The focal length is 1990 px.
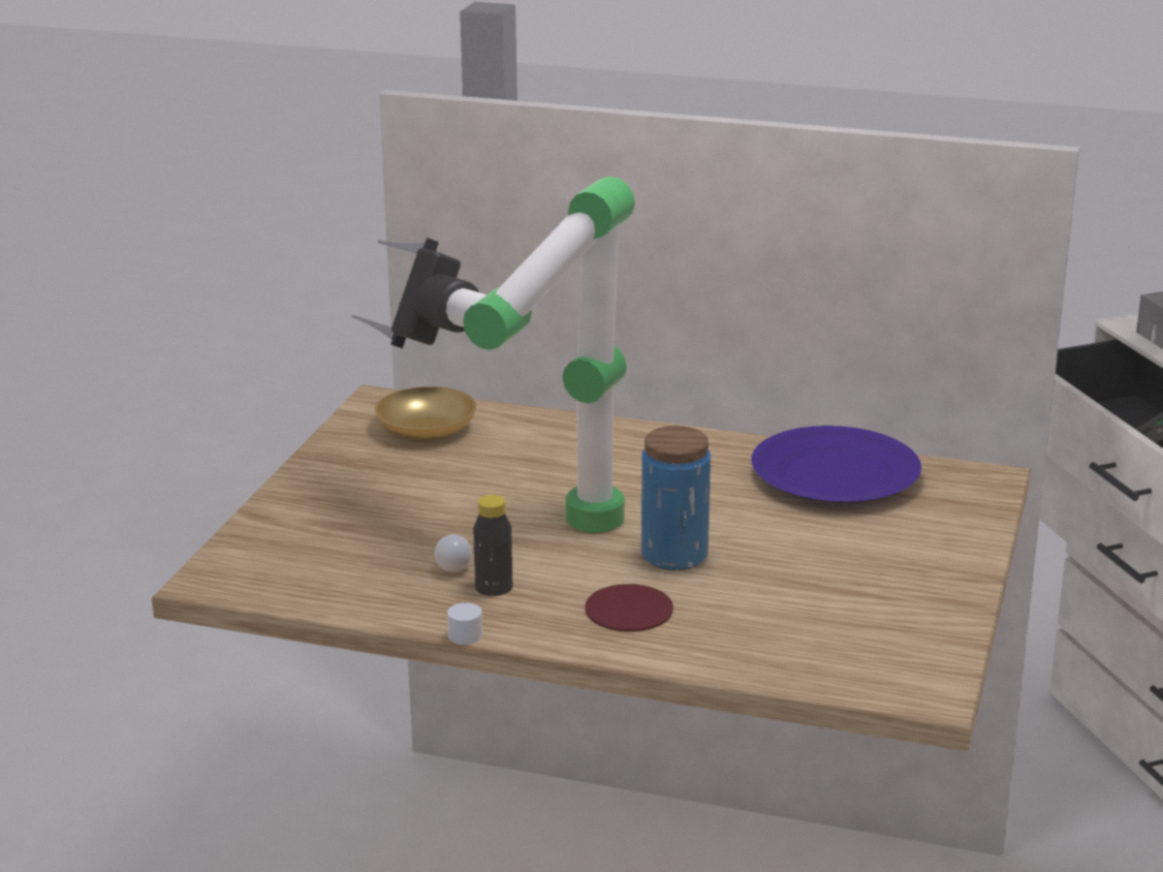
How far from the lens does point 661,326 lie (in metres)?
2.744

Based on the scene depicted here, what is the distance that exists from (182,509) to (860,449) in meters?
1.819

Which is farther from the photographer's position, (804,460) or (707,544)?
(804,460)

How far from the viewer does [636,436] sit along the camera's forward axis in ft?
8.549

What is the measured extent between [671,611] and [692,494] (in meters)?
0.139

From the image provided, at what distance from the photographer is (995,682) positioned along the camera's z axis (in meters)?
2.825

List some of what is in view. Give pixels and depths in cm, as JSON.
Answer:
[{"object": "cylinder", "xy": [464, 623], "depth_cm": 213.2}, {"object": "plate", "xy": [835, 463], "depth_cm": 252.2}]

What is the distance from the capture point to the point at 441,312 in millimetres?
2239

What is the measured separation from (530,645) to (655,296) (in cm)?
73.7

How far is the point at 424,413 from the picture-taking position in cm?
265.9

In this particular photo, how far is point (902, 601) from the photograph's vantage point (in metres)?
2.221

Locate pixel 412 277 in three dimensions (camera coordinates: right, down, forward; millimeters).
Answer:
(-196, -184, 2303)

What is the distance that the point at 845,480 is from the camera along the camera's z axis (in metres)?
2.481

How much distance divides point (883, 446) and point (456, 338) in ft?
2.169

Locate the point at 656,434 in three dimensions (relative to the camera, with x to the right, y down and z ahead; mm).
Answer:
(85, -2, 2260)

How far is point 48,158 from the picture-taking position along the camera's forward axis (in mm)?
5994

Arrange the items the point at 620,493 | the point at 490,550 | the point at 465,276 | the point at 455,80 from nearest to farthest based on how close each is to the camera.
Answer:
the point at 490,550
the point at 620,493
the point at 465,276
the point at 455,80

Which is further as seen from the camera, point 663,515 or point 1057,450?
point 1057,450
